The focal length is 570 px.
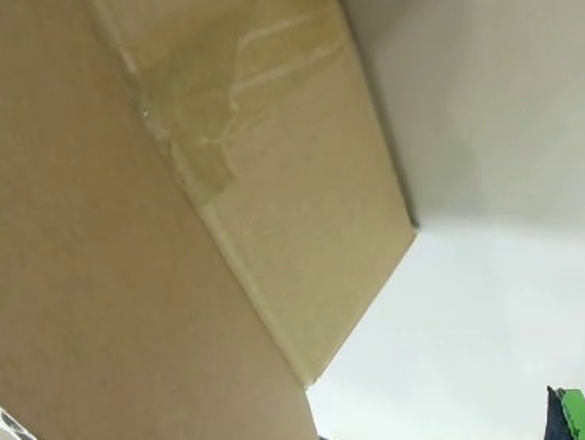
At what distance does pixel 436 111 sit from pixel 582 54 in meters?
0.071

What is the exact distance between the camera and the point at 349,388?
488 mm

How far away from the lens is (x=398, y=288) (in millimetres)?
340

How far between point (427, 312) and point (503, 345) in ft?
0.167

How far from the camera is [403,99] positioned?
0.799 ft

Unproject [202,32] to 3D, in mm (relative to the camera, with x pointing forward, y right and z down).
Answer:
(164, -27, -55)

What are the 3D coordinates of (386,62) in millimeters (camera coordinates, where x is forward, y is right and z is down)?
(236, 38, -67)

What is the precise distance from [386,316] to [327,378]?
155mm

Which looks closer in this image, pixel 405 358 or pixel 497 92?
pixel 497 92

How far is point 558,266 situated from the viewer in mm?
250

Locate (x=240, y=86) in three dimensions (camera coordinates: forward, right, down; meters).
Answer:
(0.180, -0.017, -0.042)

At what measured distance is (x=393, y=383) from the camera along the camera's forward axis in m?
0.432

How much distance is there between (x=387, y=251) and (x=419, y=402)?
208mm

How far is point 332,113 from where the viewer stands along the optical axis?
22.4 cm

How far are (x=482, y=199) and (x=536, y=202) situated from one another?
0.088ft

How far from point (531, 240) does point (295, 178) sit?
0.391 ft

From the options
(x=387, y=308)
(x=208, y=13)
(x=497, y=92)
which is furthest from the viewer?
(x=387, y=308)

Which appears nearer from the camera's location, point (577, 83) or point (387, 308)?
point (577, 83)

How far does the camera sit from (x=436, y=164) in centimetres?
25.7

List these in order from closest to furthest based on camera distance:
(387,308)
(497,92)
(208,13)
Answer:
1. (208,13)
2. (497,92)
3. (387,308)

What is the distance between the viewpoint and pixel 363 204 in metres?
0.249

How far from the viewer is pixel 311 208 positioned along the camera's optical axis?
21.8 cm
